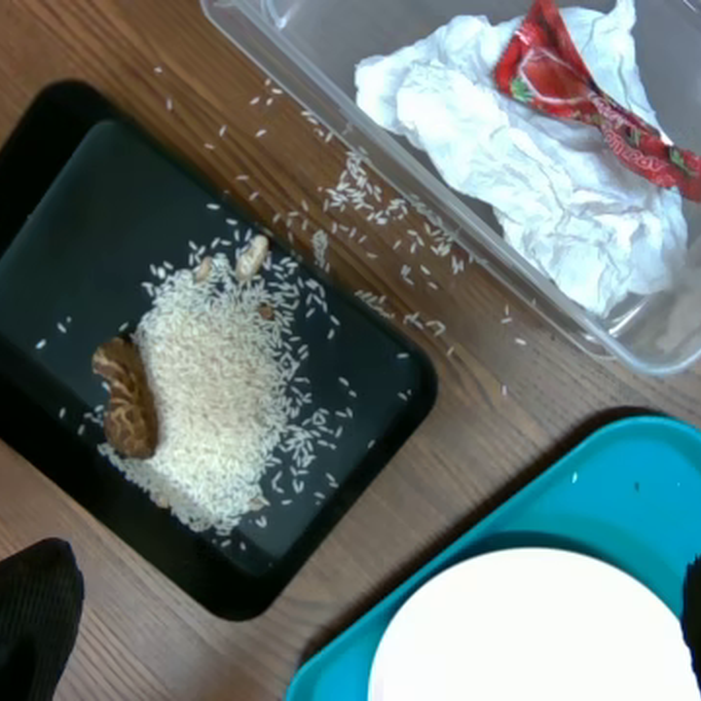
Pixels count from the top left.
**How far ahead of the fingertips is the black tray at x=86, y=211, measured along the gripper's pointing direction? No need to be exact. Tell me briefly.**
30 centimeters.

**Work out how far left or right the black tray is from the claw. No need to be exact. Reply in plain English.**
18 centimeters to the left to line up with the black tray.

